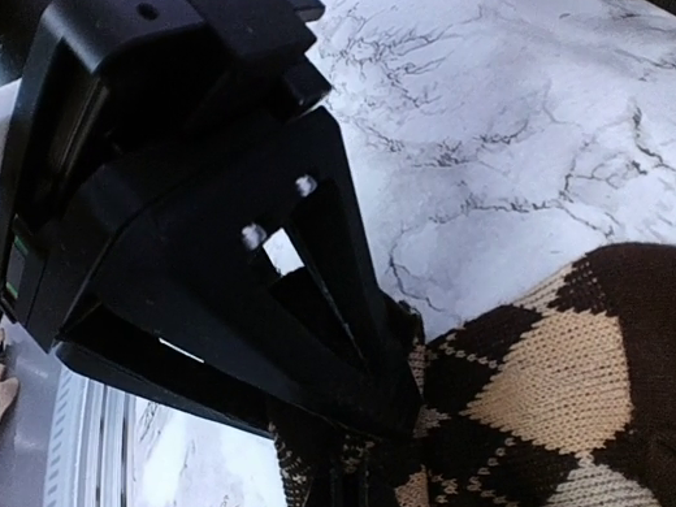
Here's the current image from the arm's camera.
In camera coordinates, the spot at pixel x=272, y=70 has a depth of 0.074 m.
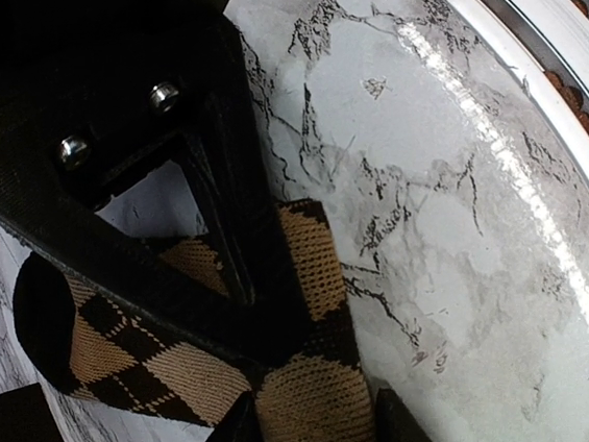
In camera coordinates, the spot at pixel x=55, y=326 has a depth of 0.134 m.
